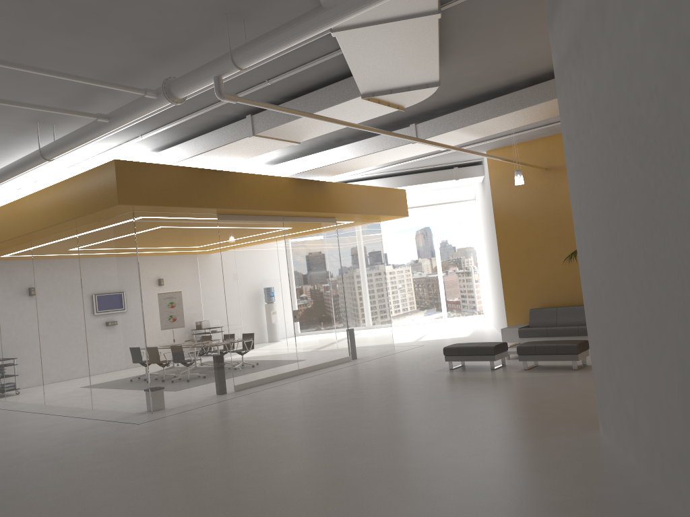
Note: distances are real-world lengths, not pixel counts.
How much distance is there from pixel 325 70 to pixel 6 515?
19.6ft

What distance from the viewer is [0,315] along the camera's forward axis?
13.1 m

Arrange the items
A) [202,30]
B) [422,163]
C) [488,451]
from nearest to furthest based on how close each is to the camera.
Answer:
[488,451]
[202,30]
[422,163]

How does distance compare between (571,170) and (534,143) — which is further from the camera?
(534,143)

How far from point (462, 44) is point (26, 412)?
994 cm

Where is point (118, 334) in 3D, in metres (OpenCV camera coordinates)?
(-3.83, 1.29, 10.10)

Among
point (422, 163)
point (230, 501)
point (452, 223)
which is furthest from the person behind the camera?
point (452, 223)

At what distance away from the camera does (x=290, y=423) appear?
7.79 meters

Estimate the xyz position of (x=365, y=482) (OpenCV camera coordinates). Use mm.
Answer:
(177, 1926, 5136)

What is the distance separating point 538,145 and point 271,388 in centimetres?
784

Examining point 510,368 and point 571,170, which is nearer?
point 571,170

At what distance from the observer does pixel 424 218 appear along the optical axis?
2230cm

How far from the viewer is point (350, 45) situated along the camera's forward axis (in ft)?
19.8

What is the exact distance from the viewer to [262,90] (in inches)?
324

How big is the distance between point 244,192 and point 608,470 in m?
7.90

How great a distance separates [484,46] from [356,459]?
5.19 m

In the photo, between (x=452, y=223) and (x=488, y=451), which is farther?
(x=452, y=223)

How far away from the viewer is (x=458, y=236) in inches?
870

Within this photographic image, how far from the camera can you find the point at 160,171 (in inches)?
379

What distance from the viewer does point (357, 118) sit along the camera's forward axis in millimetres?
8683

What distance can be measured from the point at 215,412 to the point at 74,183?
4.41 meters

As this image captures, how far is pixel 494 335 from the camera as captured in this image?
1556 cm

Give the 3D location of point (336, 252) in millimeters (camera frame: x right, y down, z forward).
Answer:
(-192, -130, 13600)
